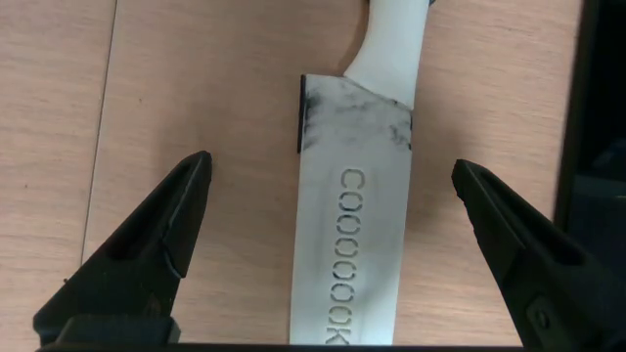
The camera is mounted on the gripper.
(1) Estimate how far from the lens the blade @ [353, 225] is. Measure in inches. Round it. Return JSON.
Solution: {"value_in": 6}
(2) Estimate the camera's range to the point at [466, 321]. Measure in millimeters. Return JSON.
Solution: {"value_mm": 164}
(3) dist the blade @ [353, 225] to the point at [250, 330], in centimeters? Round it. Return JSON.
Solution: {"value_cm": 7}
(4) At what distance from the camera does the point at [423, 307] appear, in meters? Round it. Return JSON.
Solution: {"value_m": 0.16}
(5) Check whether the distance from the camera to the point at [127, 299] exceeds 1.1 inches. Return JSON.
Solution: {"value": true}
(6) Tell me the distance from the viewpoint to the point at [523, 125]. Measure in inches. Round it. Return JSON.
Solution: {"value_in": 7}
